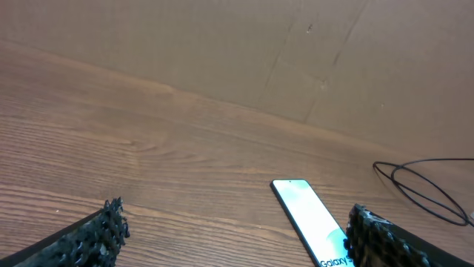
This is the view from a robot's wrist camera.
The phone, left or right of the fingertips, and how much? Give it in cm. Right: 11.8 cm
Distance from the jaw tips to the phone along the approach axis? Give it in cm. 16.8 cm
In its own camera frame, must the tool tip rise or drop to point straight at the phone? Down
